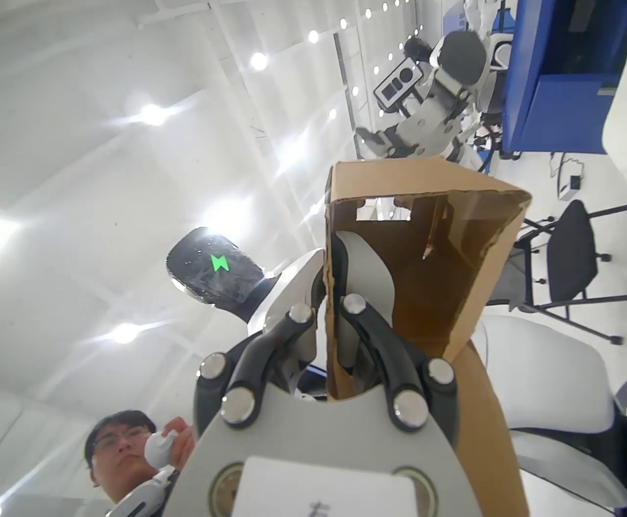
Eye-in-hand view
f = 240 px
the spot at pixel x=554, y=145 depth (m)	0.860
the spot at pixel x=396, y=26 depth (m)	5.332
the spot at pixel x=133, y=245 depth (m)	3.146
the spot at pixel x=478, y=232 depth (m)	0.120
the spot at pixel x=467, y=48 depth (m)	0.211
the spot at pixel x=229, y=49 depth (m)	3.436
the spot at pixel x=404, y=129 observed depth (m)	0.281
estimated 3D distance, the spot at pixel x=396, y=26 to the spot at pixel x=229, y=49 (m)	4.329
